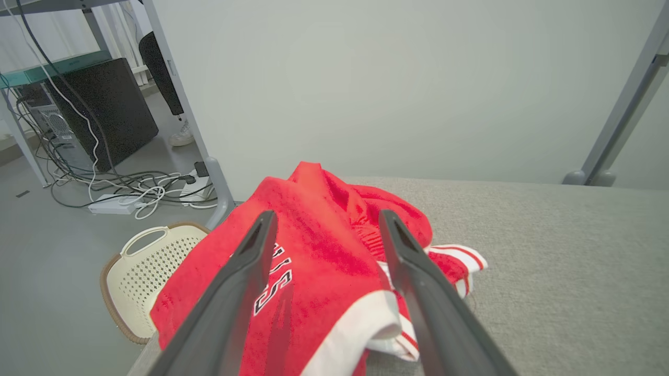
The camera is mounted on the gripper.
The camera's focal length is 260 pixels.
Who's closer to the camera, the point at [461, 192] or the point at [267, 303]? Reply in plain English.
That would be the point at [267, 303].
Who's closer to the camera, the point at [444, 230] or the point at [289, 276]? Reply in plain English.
That would be the point at [289, 276].
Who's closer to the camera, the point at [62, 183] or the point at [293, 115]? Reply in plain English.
That would be the point at [293, 115].
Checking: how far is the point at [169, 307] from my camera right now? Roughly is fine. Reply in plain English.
Somewhere near 16 centimeters.
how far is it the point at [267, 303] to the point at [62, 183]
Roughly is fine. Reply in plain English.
They're about 166 centimeters apart.
